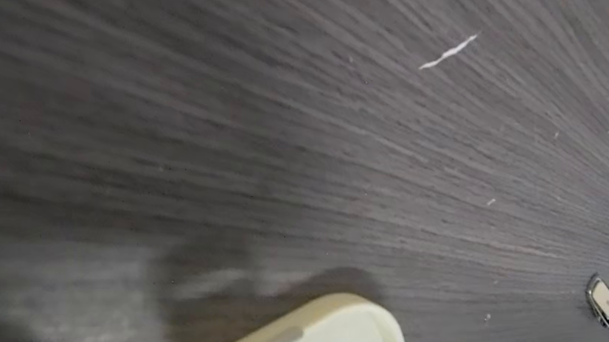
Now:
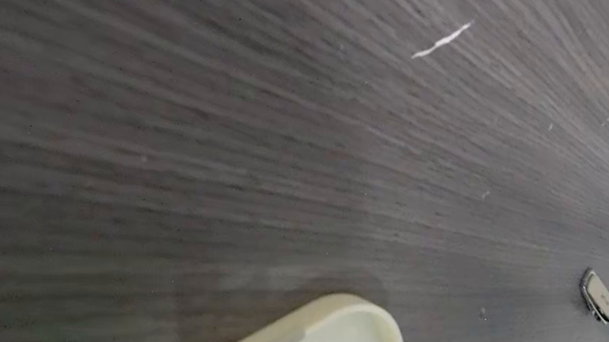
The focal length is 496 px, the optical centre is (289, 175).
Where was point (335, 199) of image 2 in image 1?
[343, 207]
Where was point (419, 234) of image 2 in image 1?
[426, 241]
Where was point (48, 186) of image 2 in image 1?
[70, 195]
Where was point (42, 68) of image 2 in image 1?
[66, 84]
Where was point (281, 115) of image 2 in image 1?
[292, 126]
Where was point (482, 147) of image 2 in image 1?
[488, 155]
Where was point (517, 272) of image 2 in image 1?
[522, 278]
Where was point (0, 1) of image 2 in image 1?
[28, 20]
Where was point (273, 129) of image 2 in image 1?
[284, 139]
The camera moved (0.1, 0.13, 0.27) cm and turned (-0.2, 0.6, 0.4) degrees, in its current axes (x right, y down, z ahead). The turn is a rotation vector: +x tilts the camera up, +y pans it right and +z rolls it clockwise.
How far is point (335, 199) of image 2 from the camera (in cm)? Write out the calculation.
Same point in image 1: (343, 207)
Lens distortion: small
Without the rotation = (343, 207) rotated by (0.2, -0.6, -0.4) degrees = (338, 205)
Parallax in y = 205 - 199 = 6 px, too small to triangulate
Estimated depth ≈ 11.3 cm
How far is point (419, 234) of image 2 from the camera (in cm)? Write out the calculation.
Same point in image 1: (426, 241)
Lens distortion: small
Without the rotation = (426, 241) rotated by (0.2, -0.6, -0.4) degrees = (421, 238)
Parallax in y = 238 - 234 = 4 px, too small to triangulate
Estimated depth ≈ 14.2 cm
